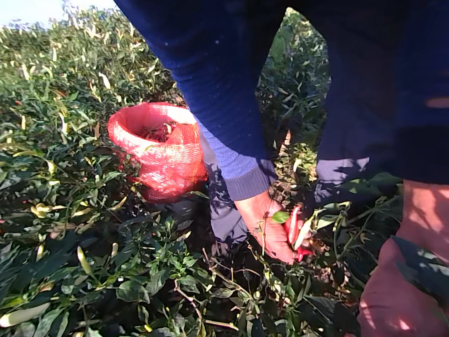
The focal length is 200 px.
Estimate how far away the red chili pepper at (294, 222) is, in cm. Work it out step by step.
Edges: (296, 206), (292, 244)
True span ≈ 6.8 cm
Apparent span = sqrt((296 - 292)^2 + (244 - 206)^2) = 38 px
Distance = focal length * true span / apparent span = 200 * 6.8 / 38 = 35.8 cm
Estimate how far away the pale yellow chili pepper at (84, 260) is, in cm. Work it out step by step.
Edges: (77, 247), (90, 274)
True span ≈ 3.6 cm
Apparent span = sqrt((90 - 77)^2 + (274 - 247)^2) = 30 px
Distance = focal length * true span / apparent span = 200 * 3.6 / 30 = 24.0 cm
